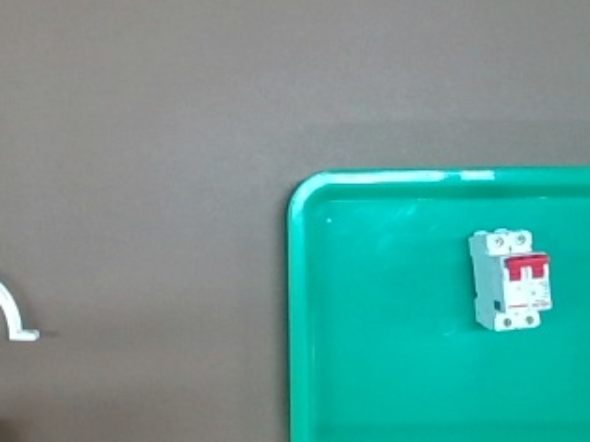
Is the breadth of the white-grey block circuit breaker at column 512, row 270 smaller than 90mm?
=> yes
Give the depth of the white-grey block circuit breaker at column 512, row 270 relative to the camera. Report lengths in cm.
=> 54.3cm
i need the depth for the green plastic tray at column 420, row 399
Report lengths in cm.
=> 61.4cm
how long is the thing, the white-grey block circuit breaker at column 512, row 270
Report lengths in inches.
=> 3.1in
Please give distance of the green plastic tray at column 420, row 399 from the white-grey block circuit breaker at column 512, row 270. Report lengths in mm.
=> 142mm
